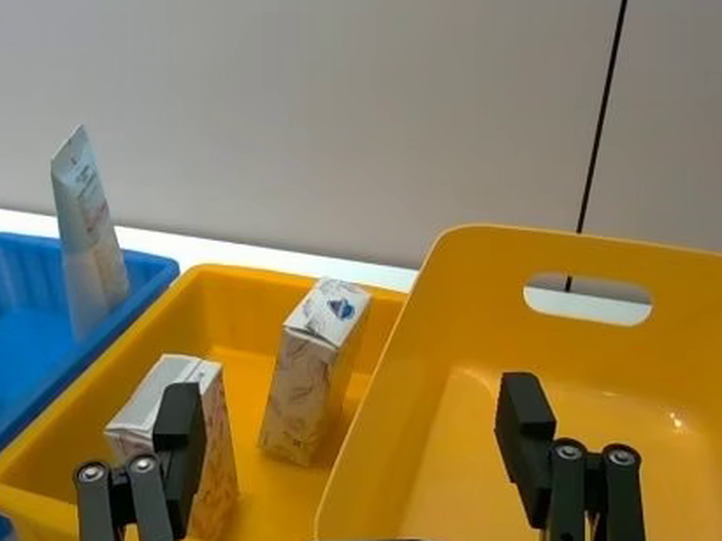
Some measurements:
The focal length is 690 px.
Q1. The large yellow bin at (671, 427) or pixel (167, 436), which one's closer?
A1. pixel (167, 436)

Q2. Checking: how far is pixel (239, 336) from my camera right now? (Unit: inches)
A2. The depth is 20.2 in.

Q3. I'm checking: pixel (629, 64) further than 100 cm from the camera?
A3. no

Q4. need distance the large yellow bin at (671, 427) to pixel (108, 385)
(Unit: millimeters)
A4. About 356 mm apart.

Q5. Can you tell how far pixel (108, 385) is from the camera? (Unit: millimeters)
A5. Maybe 398 mm.

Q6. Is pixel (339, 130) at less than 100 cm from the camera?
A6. yes

